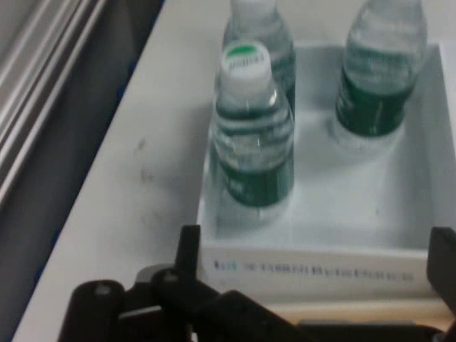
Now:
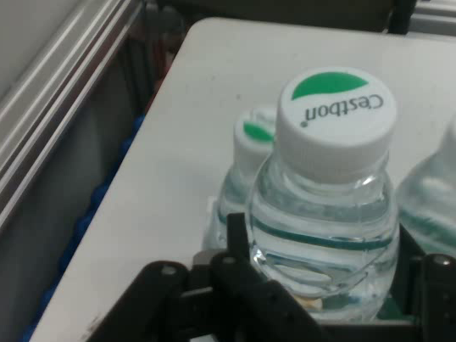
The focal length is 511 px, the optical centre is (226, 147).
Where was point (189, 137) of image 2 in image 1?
[207, 7]
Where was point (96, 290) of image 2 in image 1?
[141, 122]
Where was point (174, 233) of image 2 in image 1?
[197, 81]
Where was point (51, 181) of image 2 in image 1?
[94, 55]
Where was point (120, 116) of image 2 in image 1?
out of view
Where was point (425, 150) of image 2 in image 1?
hidden
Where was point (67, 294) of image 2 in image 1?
[120, 125]
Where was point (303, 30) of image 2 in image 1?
out of view
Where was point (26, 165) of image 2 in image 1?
[75, 38]
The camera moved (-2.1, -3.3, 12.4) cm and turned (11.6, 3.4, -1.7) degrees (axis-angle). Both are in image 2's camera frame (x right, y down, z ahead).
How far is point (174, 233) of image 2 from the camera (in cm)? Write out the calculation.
Same point in image 1: (197, 81)
Lens distortion: small
Without the rotation = (197, 81) rotated by (-11.6, -3.4, 1.7) degrees = (167, 184)
Parallax in y = 184 − 233 = -49 px
Pixels from centre = 184 − 147 = 37 px
Depth = (focal length × move down − pixels from centre × move ahead) ÷ parallax = (511 × (-3.3) − 37 × 12.4) ÷ (-49) = (-1686.3 − 458.8) ÷ (-49) = -2145.1 ÷ (-49) = 43.8 cm
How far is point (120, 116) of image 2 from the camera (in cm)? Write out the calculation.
Same point in image 1: out of view, so can't triangulate
Depth ≈ 92.5 cm
